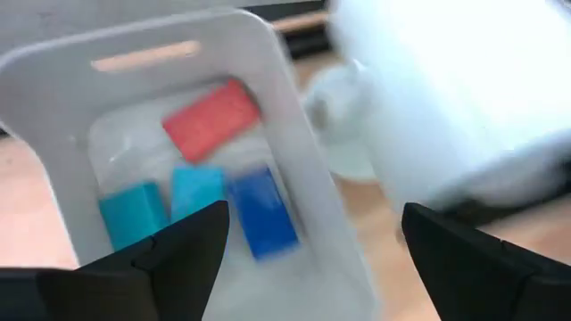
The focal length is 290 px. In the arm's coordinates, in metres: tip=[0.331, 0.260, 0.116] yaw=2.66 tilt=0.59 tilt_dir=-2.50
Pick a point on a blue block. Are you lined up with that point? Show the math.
Blue block: at (261, 214)
Going straight down, the gripper lands at: (262, 214)
Gap right in the picture ≈ 0.000 m
Gap up in the picture ≈ 0.001 m
Picture right, in the arm's axes = (cos(yaw), sin(yaw)) = (cos(2.66), sin(2.66)) = (-0.886, 0.463)
Picture up, in the arm's axes = (-sin(yaw), cos(yaw)) = (-0.463, -0.886)
Move = gap right × picture right + gap up × picture up = 0.000 × (-0.886, 0.463) + 0.001 × (-0.463, -0.886) = (0.000, -0.001) m
New position = tip + move = (0.331, 0.260) + (0.000, -0.001) = (0.331, 0.259) m
Distance to move = √(0.000² + (-0.001)²) = 0.001 m
Lined up (within 0.02 m)? 0.001 < 0.02, so yes
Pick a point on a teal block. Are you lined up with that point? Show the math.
Teal block: at (134, 214)
Going straight down, the gripper lands at: (262, 214)
Gap right in the picture ≈ -0.084 m
Gap up in the picture ≈ 0.000 m
Picture right, in the arm's axes = (cos(yaw), sin(yaw)) = (cos(2.66), sin(2.66)) = (-0.886, 0.463)
Picture up, in the arm's axes = (-sin(yaw), cos(yaw)) = (-0.463, -0.886)
Move = gap right × picture right + gap up × picture up = -0.084 × (-0.886, 0.463) + 0.000 × (-0.463, -0.886) = (0.074, -0.039) m
New position = tip + move = (0.331, 0.260) + (0.074, -0.039) = (0.405, 0.221) m
Distance to move = √(0.074² + (-0.039)²) = 0.084 m
Lined up (within 0.02 m)? 0.084 ≥ 0.02, so no
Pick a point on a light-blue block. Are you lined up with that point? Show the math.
Light-blue block: at (196, 189)
Going straight down, the gripper lands at: (262, 214)
Gap right in the picture ≈ -0.046 m
Gap up in the picture ≈ 0.018 m
Picture right, in the arm's axes = (cos(yaw), sin(yaw)) = (cos(2.66), sin(2.66)) = (-0.886, 0.463)
Picture up, in the arm's axes = (-sin(yaw), cos(yaw)) = (-0.463, -0.886)
Move = gap right × picture right + gap up × picture up = -0.046 × (-0.886, 0.463) + 0.018 × (-0.463, -0.886) = (0.032, -0.037) m
New position = tip + move = (0.331, 0.260) + (0.032, -0.037) = (0.363, 0.223) m
Distance to move = √(0.032² + (-0.037)²) = 0.049 m
Lined up (within 0.02 m)? 0.049 ≥ 0.02, so no
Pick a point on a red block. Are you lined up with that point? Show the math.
Red block: at (211, 120)
Going straight down, the gripper lands at: (262, 214)
Gap right in the picture ≈ -0.039 m
Gap up in the picture ≈ 0.066 m
Picture right, in the arm's axes = (cos(yaw), sin(yaw)) = (cos(2.66), sin(2.66)) = (-0.886, 0.463)
Picture up, in the arm's axes = (-sin(yaw), cos(yaw)) = (-0.463, -0.886)
Move = gap right × picture right + gap up × picture up = -0.039 × (-0.886, 0.463) + 0.066 × (-0.463, -0.886) = (0.004, -0.077) m
New position = tip + move = (0.331, 0.260) + (0.004, -0.077) = (0.335, 0.183) m
Distance to move = √(0.004² + (-0.077)²) = 0.077 m
Lined up (within 0.02 m)? 0.077 ≥ 0.02, so no
